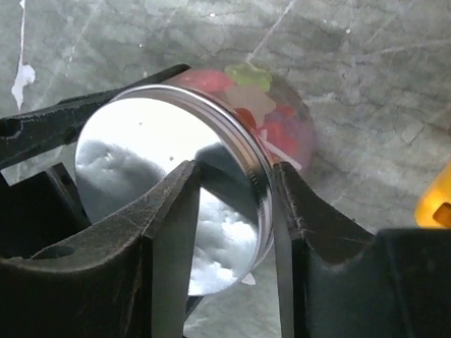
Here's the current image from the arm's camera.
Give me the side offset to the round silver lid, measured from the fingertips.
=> 2.5 centimeters to the left
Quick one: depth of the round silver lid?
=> roughly 15.1 centimeters
